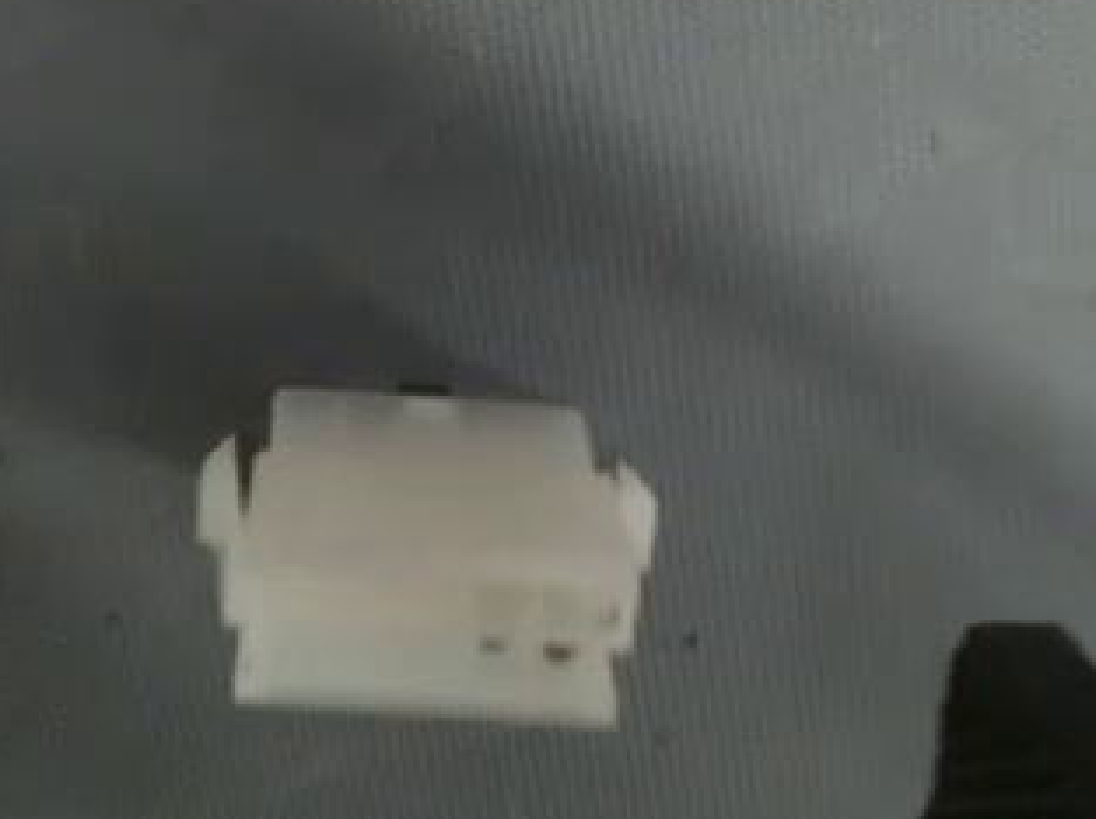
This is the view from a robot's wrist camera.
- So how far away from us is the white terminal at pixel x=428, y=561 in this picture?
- The range from the camera to the white terminal at pixel x=428, y=561 is 12.9 cm.
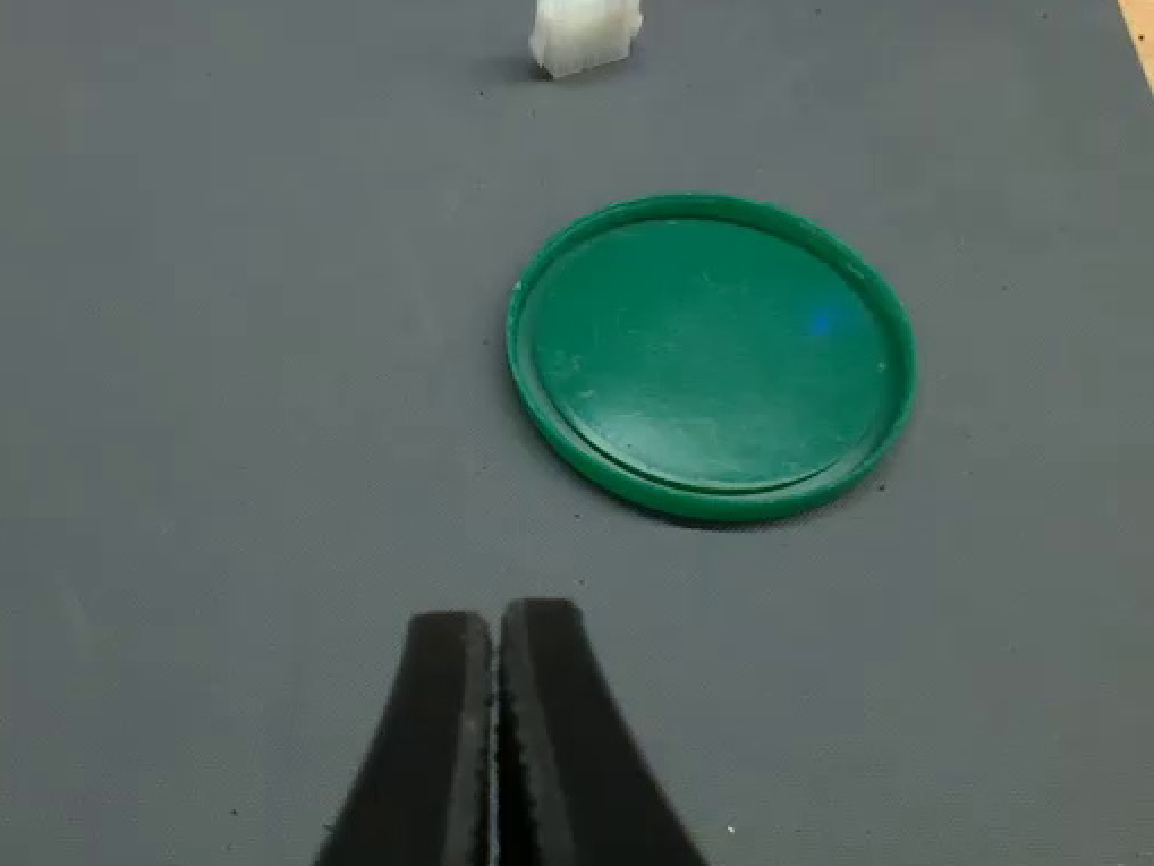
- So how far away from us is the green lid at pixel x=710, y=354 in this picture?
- The range from the camera to the green lid at pixel x=710, y=354 is 29.3 cm.
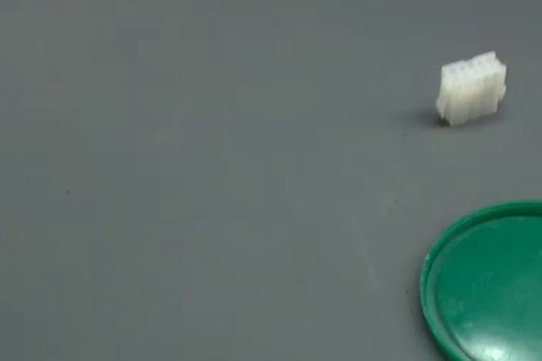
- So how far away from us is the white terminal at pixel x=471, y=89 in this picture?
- The range from the camera to the white terminal at pixel x=471, y=89 is 35.6 cm.
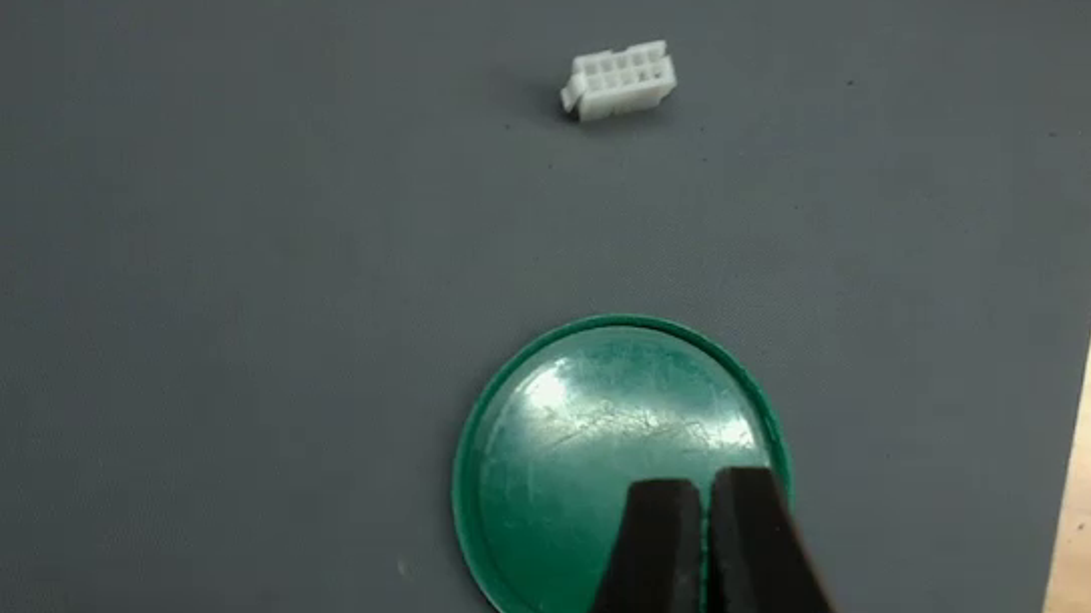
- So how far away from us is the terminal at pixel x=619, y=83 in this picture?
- The range from the camera to the terminal at pixel x=619, y=83 is 31.2 cm.
